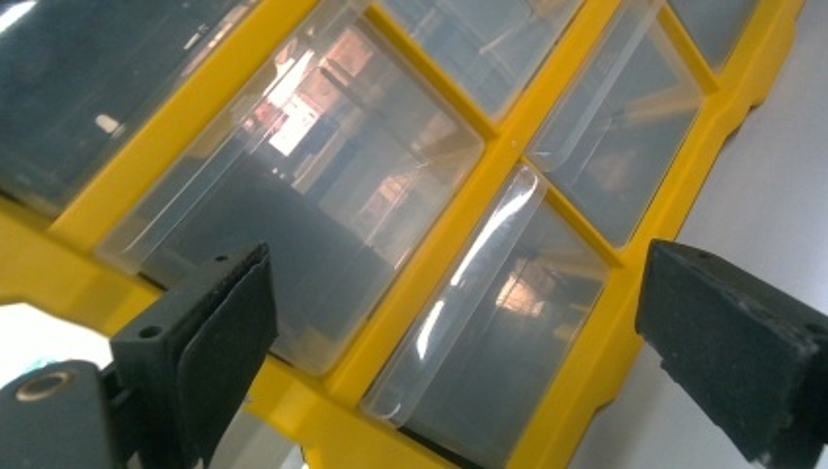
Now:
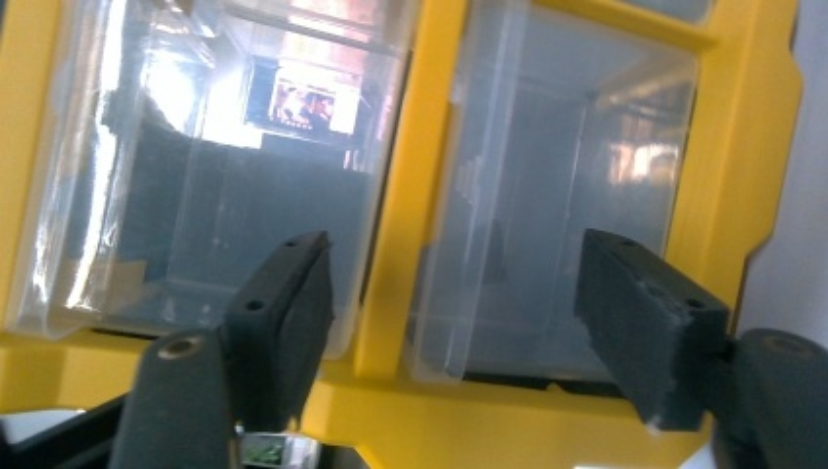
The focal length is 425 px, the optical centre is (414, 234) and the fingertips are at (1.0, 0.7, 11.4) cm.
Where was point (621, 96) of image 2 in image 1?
[555, 267]
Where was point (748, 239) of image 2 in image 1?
[602, 396]
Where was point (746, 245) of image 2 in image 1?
[599, 401]
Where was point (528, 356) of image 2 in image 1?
[457, 434]
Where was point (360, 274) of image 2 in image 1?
[358, 321]
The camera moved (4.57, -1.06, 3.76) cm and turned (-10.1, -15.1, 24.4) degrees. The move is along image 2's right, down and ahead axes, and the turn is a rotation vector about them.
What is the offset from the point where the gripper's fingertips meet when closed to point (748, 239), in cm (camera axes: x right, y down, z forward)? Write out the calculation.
Match in image 1: (602, 396)
Lens distortion: small
Without the rotation = (602, 396) rotated by (10.1, 15.1, -24.4) degrees = (790, 209)
Shift in x = 790 - 748 = 42 px
Pixels from centre = 790 - 414 = 376 px
Depth = (focal length * move right - pixels from centre * move ahead) / shift = (425 * 4.57 - 376 * 3.76) / 42 = (1942.25 - 1413.76) / 42 = 528.49 / 42 = 12.6 cm
Right of the camera = (x - centre x) * depth / focal length = (748 - 414) * 12.6 / 425 = 9.9 cm
Down from the camera = (y - centre y) * depth / focal length = (239 - 234) * 12.6 / 425 = 0.1 cm
From the fingertips = (right, down, depth) - fingertips = (9.9, 0.1, 12.6) - (1.0, 0.7, 11.4) = (8.9, -0.6, 1.2) cm
Between the fingers? no
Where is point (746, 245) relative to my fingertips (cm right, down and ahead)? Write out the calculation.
Match in image 1: (599, 401)
Lens distortion: small
Without the rotation = (599, 401) rotated by (10.1, 15.1, -24.4) degrees = (788, 216)
Shift in x = 788 - 746 = 42 px
Pixels from centre = 788 - 414 = 374 px
Depth = (focal length * move right - pixels from centre * move ahead) / shift = (425 * 4.57 - 374 * 3.76) / 42 = (1942.25 - 1406.24) / 42 = 536.01 / 42 = 12.8 cm
Right of the camera ~ 10.2 cm
Down from the camera ~ 0.3 cm
From the fingertips = (right, down, depth) - fingertips = (10.2, 0.3, 12.8) - (1.0, 0.7, 11.4) = (9.2, -0.4, 1.4) cm
Between the fingers? no
